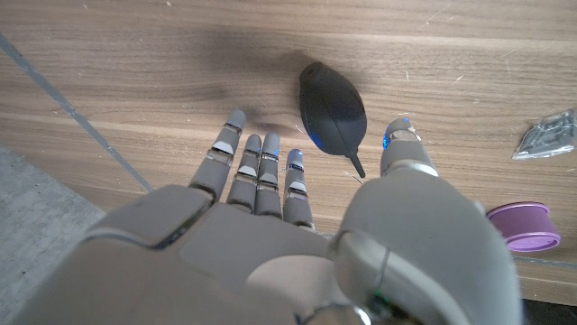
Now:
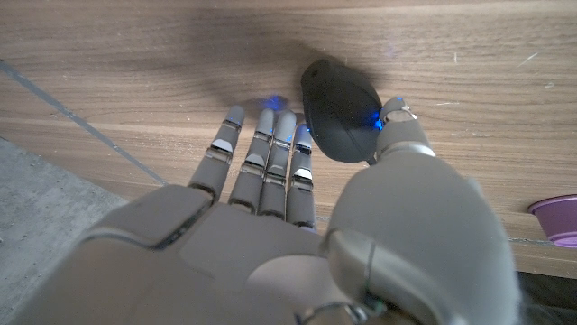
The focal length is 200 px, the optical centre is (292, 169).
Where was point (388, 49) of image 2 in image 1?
[357, 66]
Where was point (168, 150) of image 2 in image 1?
[162, 152]
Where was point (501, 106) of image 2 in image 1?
[446, 117]
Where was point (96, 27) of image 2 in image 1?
[122, 32]
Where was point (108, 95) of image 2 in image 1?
[116, 93]
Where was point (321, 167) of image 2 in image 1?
[306, 173]
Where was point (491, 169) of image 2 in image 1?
[448, 176]
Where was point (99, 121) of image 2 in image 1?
[100, 119]
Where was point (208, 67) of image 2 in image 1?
[214, 72]
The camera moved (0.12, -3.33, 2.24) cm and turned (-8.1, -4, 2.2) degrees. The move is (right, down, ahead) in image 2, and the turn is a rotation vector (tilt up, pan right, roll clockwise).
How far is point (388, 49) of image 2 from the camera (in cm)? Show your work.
In image 1: (357, 66)
Lens distortion: small, but non-square pixels can throw off triangulation
Depth by eye ~ 12.7 cm
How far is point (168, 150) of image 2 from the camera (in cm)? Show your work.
In image 1: (162, 152)
Lens distortion: small
With the camera's turn undone = (162, 152) rotated by (8.1, 4, -2.2) degrees = (178, 129)
Shift in y = 129 - 150 = -21 px
Pixels from centre = 129 - 169 = -40 px
Depth = (focal length * move down - pixels from centre * move ahead) / shift = (200 * (-3.33) - (-40) * 2.24) / (-21) = (-666 - (-89.6)) / (-21) = -576.4 / (-21) = 27.4 cm
